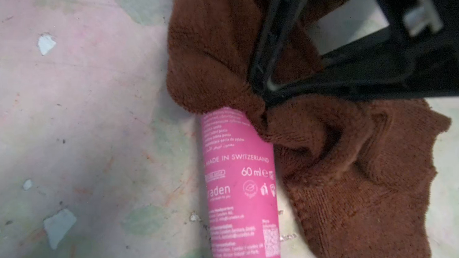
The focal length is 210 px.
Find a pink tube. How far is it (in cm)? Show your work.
Location: (240, 173)
Opposite edges: (209, 220), (277, 215)
Size in pixels = √((277 - 209)² + (220 - 215)²) = 68 px
Actual size ≈ 2.8 cm
Distance from the camera = focal length · actual size / size in pixels = 210 · 2.8 / 68 = 8.6 cm
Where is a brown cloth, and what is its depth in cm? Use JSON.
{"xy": [354, 151], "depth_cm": 8.4}
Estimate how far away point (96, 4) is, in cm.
11.9
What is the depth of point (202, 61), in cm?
8.2
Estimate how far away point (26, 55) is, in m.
0.110
